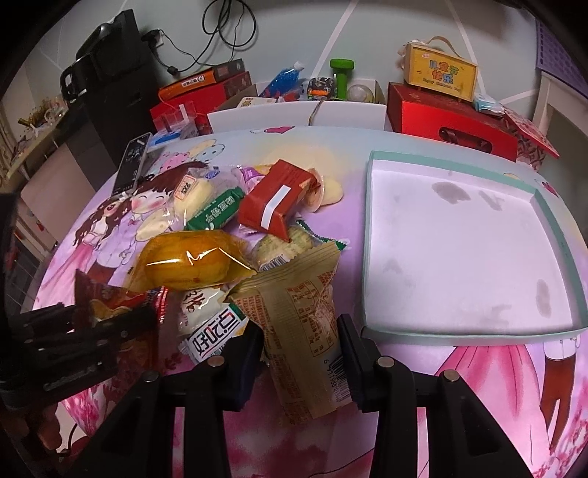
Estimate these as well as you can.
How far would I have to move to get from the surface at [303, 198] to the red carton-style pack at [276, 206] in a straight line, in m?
The distance is about 0.045 m.

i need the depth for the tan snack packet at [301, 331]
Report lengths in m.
The depth is 0.093 m.

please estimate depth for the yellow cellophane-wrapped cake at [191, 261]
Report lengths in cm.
I'd estimate 15.4 cm.

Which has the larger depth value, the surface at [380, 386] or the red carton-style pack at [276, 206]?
Farther: the red carton-style pack at [276, 206]

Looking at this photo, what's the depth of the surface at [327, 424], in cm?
That's 12.6 cm.

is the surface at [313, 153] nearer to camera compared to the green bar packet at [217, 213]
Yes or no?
no

